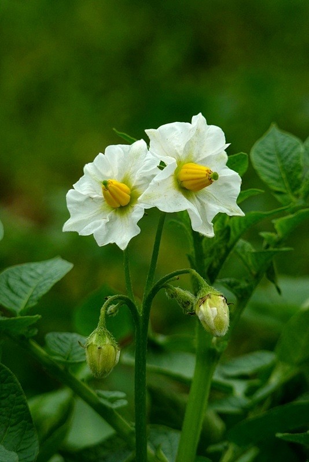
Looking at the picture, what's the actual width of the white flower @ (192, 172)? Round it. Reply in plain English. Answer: Close to 3 centimetres.
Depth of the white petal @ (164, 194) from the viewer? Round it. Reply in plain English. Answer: 22 centimetres, roughly.
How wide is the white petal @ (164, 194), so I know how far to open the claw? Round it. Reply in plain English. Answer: My estimate is 1 centimetre.
